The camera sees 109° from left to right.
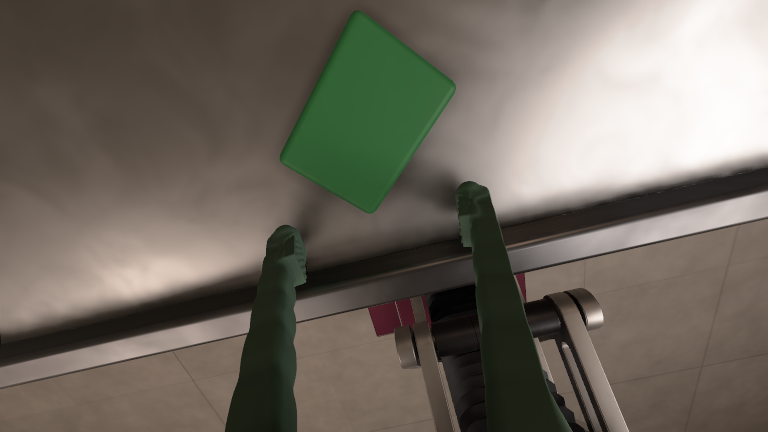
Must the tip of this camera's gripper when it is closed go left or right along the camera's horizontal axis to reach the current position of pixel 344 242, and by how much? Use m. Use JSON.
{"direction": "left", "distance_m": 0.023}

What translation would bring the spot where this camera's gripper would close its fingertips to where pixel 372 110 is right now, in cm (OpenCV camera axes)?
(-0.2, -5.1, -4.9)

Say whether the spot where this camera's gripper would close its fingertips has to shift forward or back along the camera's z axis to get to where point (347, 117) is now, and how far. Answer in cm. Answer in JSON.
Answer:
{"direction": "back", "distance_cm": 4.8}

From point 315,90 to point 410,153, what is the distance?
5.1 centimetres

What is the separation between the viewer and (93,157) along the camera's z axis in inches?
6.24

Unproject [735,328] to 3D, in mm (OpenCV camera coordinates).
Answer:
(1637, 524, 1286)

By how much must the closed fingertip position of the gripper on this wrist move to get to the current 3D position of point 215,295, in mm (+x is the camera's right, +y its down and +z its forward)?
(-114, 52, 19)

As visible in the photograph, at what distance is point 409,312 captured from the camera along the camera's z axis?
33.25 inches

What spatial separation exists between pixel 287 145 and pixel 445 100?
0.248 feet

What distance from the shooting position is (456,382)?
42.2 centimetres

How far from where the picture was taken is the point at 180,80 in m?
0.15

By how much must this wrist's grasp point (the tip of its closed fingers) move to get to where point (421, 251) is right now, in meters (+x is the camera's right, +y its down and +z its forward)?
(0.028, 0.020, 0.005)

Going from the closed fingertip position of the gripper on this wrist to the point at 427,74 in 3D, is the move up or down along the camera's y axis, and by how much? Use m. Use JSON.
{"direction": "up", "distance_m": 0.064}

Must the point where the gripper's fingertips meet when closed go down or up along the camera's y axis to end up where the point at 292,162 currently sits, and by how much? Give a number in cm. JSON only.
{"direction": "up", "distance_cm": 2.9}

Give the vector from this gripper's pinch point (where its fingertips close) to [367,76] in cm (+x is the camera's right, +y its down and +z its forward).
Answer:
(-0.4, -6.3, -5.4)

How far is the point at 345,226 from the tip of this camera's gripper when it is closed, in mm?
23

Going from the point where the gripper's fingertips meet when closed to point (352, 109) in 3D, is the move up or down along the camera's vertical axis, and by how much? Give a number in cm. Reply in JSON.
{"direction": "up", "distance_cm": 5.1}

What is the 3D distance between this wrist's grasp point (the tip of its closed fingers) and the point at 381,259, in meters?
0.03

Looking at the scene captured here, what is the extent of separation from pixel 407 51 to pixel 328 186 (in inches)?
2.73

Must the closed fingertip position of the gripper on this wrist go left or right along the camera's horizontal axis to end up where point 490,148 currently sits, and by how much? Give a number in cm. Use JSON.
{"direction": "right", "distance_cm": 6.7}
